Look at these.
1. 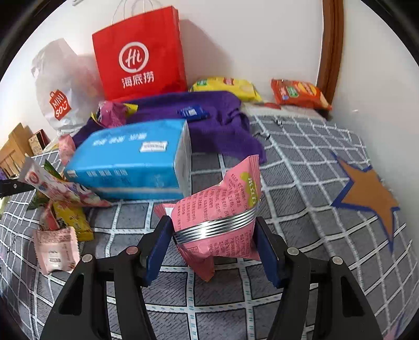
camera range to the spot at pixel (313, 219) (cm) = 14
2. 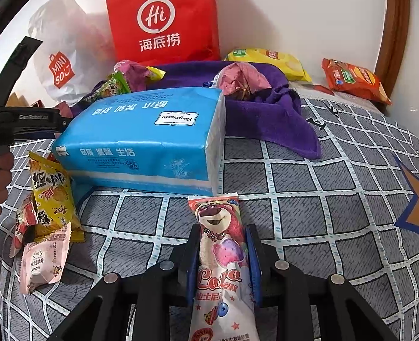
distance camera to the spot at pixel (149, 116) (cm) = 13
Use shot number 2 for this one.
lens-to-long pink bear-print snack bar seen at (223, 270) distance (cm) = 8
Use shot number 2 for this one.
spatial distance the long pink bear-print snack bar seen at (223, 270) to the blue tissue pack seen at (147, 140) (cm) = 9
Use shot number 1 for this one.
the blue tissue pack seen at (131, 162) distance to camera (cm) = 13
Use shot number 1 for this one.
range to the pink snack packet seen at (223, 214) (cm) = 9
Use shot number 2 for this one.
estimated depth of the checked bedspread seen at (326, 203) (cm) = 13
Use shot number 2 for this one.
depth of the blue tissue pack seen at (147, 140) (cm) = 11
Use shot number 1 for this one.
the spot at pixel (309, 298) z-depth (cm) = 9
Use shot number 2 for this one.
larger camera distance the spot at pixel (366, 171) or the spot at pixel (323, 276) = spot at pixel (366, 171)
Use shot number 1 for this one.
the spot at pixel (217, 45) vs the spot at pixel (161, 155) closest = spot at pixel (161, 155)
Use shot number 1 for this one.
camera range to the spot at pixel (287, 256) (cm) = 7
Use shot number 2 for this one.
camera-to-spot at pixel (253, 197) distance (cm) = 14
